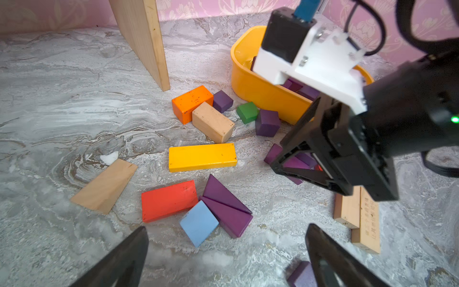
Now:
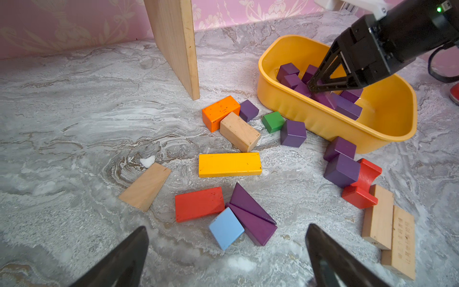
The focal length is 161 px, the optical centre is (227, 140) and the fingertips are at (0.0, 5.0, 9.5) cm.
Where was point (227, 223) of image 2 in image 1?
[200, 218]
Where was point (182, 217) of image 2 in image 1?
[150, 216]
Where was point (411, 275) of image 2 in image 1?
[377, 249]
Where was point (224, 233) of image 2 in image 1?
[196, 229]
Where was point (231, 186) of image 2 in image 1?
[205, 179]
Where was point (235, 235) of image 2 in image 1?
[210, 230]
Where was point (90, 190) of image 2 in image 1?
[35, 195]
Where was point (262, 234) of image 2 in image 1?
[238, 225]
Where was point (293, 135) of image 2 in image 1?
[267, 125]
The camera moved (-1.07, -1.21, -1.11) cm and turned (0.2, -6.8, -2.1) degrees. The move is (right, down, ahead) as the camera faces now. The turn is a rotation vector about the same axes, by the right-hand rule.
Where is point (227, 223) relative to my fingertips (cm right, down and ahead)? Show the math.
In image 1: (200, 218)
Lens distortion: small
Corrected for the turn = (200, 218) rotated by (-0.2, 6.8, 2.1) degrees = (217, 217)
Parallax in x = 217 - 227 = -10 px
Pixels from centre = 217 - 227 = -10 px
Depth = (focal length * move right - pixels from centre * move ahead) / parallax = (161 * (-1.07) - (-10) * (-1.11)) / (-10) = (-172.27 - 11.1) / (-10) = -183.37 / (-10) = 18.3 cm
Right of the camera ~ -0.1 cm
Down from the camera ~ 8.8 cm
Offset = (right, down, depth) - fingertips = (-0.1, 8.8, 18.3) - (0.0, 5.0, 9.5) = (-0.1, 3.8, 8.8) cm
If I closed now, would that point be between the fingertips? no
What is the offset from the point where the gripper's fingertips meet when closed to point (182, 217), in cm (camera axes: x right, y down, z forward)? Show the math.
In image 1: (150, 216)
Lens distortion: small
Corrected for the turn = (150, 216) rotated by (-0.2, 6.8, 2.1) degrees = (170, 211)
Parallax in x = 170 - 182 = -12 px
Pixels from centre = 170 - 227 = -57 px
Depth = (focal length * move right - pixels from centre * move ahead) / parallax = (161 * (-1.07) - (-57) * (-1.11)) / (-12) = (-172.27 - 63.27) / (-12) = -235.54 / (-12) = 19.6 cm
Right of the camera ~ -5.5 cm
Down from the camera ~ 8.7 cm
Offset = (right, down, depth) - fingertips = (-5.5, 8.7, 19.6) - (0.0, 5.0, 9.5) = (-5.5, 3.7, 10.1) cm
If I closed now, would that point be between the fingertips? no
